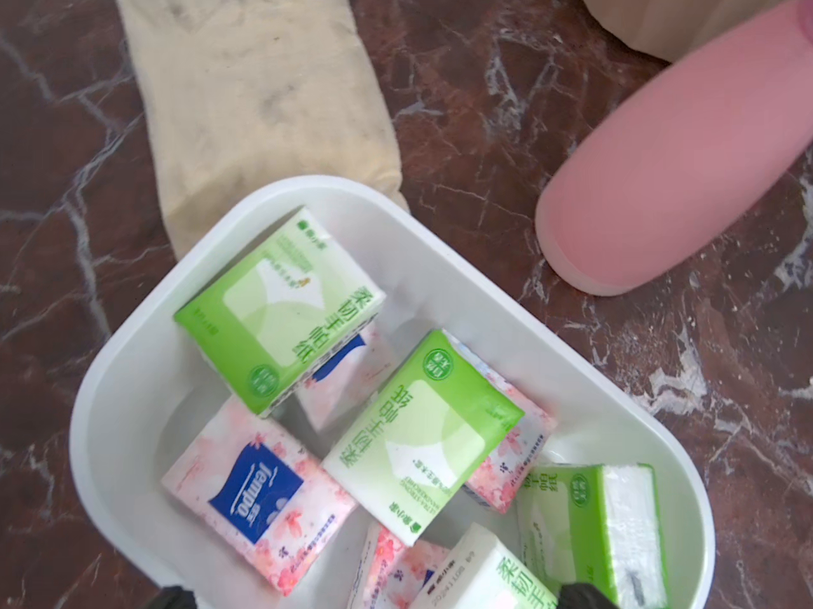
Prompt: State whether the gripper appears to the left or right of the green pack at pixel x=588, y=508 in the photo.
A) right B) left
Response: B

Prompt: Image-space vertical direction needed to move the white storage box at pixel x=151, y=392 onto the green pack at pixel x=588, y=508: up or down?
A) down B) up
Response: A

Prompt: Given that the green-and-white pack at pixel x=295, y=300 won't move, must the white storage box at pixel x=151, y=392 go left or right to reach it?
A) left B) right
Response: B

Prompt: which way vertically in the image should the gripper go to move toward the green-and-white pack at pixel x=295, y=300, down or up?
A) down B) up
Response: B

